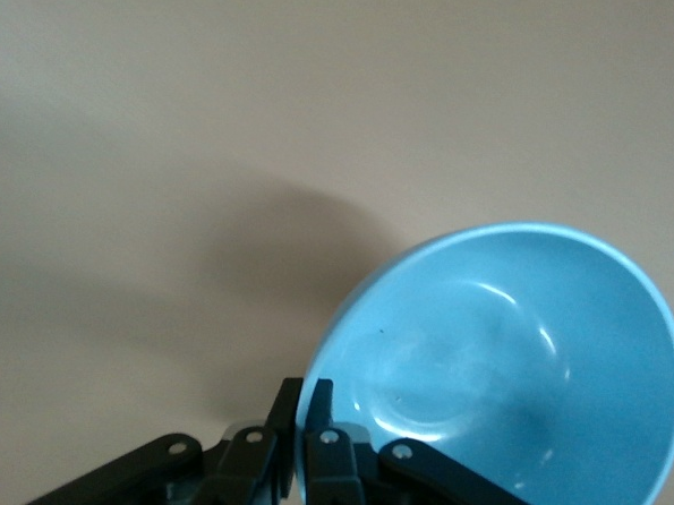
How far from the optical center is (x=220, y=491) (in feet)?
0.289

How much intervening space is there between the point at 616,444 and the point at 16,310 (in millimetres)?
259

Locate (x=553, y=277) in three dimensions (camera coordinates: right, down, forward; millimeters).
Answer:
(83, 10, 168)

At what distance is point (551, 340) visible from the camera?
182 millimetres

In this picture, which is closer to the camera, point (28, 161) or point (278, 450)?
point (278, 450)

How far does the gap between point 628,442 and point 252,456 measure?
14.3 cm

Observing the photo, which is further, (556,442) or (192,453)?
(556,442)

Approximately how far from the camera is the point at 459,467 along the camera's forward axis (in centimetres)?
10.5

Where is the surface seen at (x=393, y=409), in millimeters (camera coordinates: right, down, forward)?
(24, 66, 184)

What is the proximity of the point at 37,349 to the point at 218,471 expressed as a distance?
0.501 ft

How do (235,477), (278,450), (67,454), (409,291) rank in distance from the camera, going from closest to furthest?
1. (235,477)
2. (278,450)
3. (409,291)
4. (67,454)

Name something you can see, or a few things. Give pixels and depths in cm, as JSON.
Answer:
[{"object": "blue bowl", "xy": [510, 366], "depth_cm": 18.6}]

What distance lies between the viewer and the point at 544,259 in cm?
16.3

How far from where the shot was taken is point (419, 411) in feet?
0.612

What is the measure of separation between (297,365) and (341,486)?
0.455ft

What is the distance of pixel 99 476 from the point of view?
9.9 cm

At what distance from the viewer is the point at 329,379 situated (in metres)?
0.162

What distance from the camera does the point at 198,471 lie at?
10.7 cm
